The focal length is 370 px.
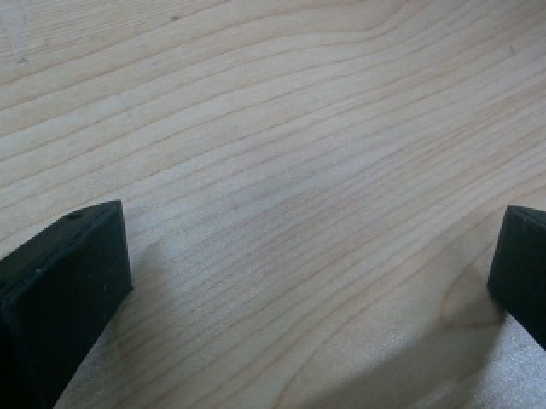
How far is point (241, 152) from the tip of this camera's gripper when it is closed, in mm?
31

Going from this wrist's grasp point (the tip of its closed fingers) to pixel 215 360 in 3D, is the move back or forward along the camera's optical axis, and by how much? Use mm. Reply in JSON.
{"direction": "back", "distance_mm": 23}

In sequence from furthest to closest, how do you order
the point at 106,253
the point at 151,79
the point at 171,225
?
the point at 151,79, the point at 171,225, the point at 106,253

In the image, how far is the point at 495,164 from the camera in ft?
0.373

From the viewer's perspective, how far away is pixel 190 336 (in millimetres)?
93

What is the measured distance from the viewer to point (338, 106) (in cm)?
12.2

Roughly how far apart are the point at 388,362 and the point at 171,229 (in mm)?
67

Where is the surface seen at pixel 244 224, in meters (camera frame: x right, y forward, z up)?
(-0.008, 0.105, -0.006)

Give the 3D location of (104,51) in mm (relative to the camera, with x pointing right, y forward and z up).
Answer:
(-60, 132, 55)

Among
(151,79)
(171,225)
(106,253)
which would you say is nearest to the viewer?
(106,253)

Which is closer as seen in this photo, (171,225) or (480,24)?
(171,225)

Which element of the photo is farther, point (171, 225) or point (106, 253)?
point (171, 225)

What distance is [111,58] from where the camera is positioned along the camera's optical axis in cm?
13.1

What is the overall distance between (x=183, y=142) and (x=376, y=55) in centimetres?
7.5

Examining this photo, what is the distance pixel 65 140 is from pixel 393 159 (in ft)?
0.337

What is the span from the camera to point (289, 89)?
0.125 metres

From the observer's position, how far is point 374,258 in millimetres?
101

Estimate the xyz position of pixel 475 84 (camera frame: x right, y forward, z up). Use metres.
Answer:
(0.070, 0.127, 0.042)

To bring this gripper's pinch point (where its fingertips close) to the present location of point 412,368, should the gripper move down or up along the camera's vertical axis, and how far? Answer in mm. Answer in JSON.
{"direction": "down", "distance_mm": 33}

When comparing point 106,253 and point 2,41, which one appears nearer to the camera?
point 106,253

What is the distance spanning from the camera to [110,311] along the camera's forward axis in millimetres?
78

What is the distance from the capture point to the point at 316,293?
97 millimetres

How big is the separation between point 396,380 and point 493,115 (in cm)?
9.0

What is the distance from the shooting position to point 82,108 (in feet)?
0.400

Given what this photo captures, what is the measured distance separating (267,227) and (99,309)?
47mm

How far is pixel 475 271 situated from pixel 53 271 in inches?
3.91

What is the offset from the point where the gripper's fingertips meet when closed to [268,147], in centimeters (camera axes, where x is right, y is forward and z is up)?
(-1.1, 0.2, 2.5)
